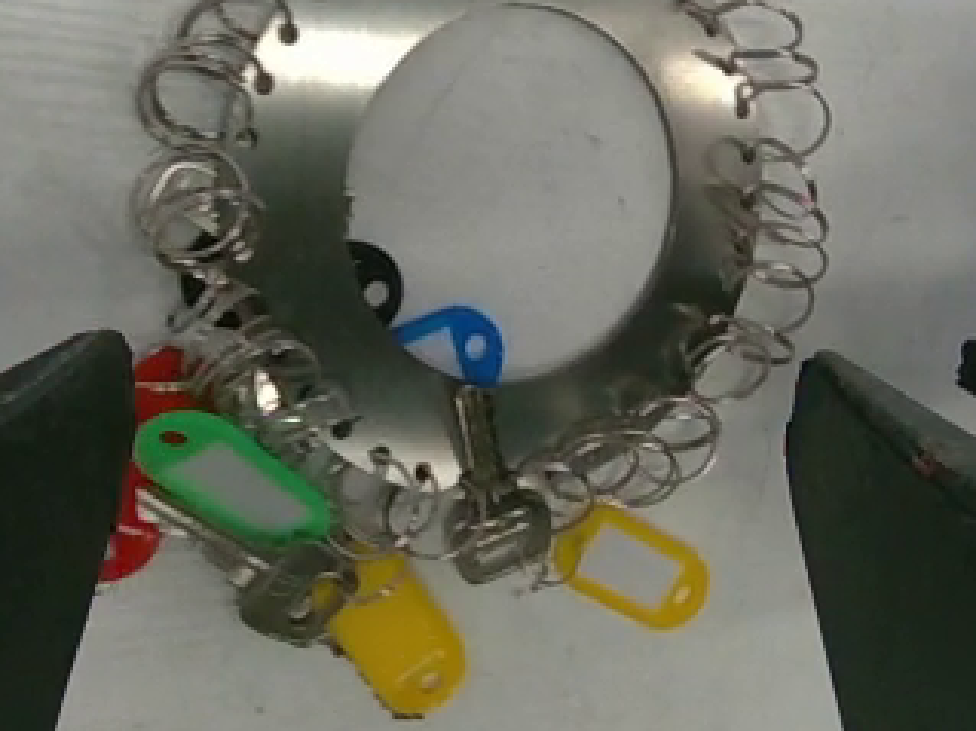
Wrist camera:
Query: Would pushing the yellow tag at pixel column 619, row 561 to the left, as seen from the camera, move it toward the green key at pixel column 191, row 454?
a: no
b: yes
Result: b: yes
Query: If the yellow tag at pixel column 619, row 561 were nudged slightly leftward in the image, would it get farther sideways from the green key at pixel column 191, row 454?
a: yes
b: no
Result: b: no
